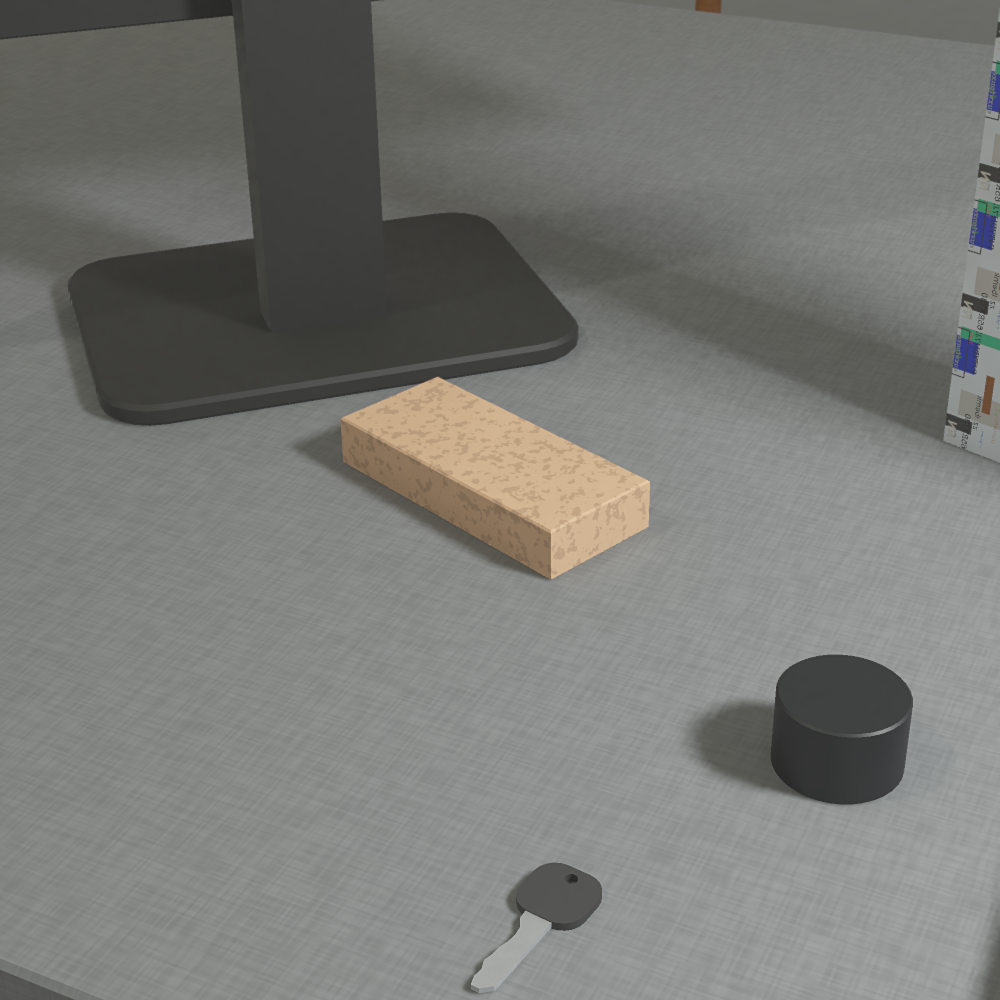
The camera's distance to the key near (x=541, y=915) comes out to 50 cm.
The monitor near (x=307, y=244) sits 80 cm from the camera.
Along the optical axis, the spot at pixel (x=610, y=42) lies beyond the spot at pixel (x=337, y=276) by 41 cm.
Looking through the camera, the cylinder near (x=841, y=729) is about 53 cm away.
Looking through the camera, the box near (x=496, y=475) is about 68 cm away.
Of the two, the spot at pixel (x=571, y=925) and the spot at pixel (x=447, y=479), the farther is the spot at pixel (x=447, y=479).
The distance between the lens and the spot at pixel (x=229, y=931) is 50 cm.
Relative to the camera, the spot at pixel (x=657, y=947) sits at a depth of 49 cm.
